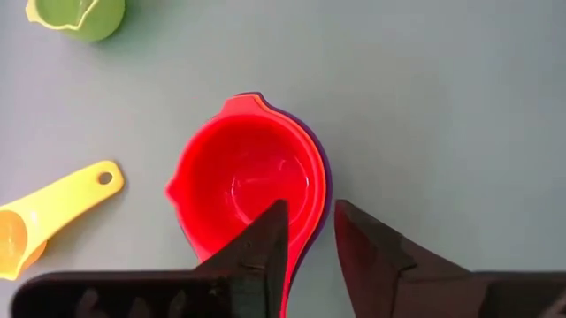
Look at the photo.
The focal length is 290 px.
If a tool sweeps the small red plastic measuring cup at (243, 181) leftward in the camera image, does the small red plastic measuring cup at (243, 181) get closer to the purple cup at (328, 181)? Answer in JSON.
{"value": "no"}
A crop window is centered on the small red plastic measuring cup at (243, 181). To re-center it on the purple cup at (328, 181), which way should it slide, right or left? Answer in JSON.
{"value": "right"}
